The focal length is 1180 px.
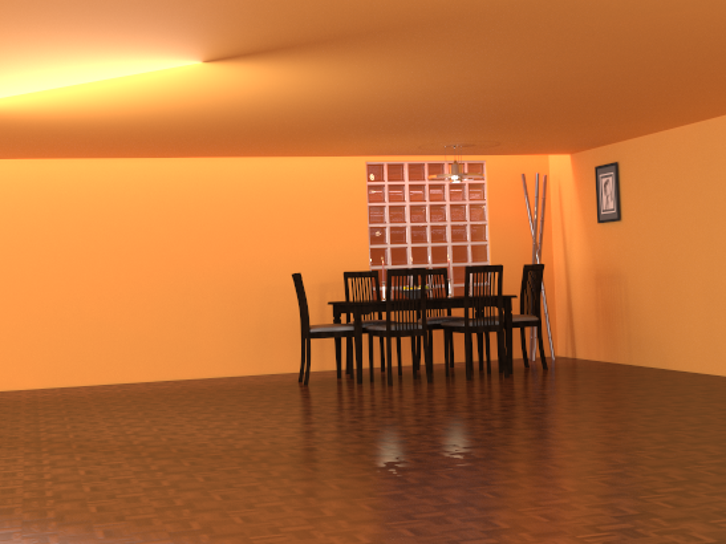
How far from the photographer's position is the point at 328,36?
4.68 meters

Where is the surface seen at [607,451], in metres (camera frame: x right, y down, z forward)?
(0.99, 0.73, 4.78)

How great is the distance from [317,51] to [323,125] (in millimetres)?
2414

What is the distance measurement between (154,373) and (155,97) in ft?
12.1

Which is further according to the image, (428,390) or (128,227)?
(128,227)

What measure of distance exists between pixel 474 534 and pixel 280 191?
6455 mm

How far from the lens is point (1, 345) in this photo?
900 centimetres

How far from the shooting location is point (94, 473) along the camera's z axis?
481 centimetres

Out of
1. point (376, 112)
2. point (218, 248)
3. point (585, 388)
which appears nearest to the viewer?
point (376, 112)

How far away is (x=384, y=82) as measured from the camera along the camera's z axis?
586cm

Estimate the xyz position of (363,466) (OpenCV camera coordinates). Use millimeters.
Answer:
(1, 765, 4680)

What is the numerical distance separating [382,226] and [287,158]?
983mm

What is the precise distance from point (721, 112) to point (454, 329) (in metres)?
2.41

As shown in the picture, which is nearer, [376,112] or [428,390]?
[376,112]

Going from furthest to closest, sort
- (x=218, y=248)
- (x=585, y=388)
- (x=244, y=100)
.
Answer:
(x=218, y=248) → (x=585, y=388) → (x=244, y=100)

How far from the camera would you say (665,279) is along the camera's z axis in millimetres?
8434

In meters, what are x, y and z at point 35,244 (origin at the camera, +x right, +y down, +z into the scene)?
(-2.51, -0.21, 9.08)

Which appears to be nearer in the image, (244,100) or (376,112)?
(244,100)

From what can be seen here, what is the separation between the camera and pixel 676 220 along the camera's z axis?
8.26 metres

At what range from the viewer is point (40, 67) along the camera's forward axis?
16.8ft

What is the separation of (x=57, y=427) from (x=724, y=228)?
4362 mm

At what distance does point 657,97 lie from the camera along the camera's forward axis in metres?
6.70

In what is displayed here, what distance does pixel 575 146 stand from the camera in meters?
9.22
